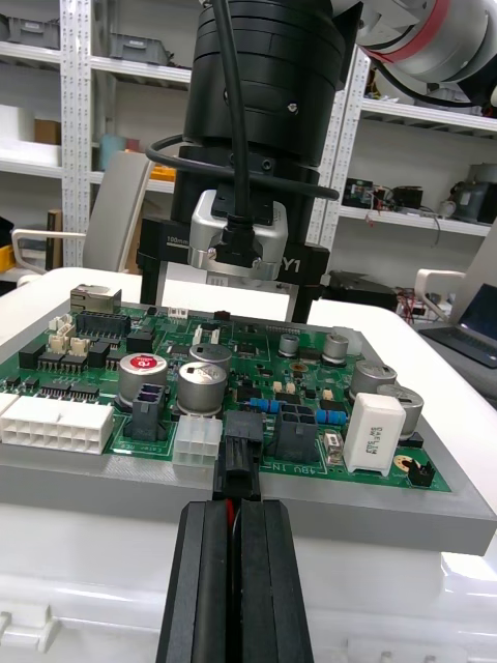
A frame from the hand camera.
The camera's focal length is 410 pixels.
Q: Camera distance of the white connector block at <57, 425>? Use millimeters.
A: approximately 126 mm
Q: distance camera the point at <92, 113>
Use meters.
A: approximately 2.187 m
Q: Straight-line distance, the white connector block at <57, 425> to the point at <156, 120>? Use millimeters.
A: approximately 2817 mm
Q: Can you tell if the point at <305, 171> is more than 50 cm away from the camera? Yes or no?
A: no
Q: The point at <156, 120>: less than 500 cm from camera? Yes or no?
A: yes
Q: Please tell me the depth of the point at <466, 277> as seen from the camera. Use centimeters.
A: approximately 171.0 cm
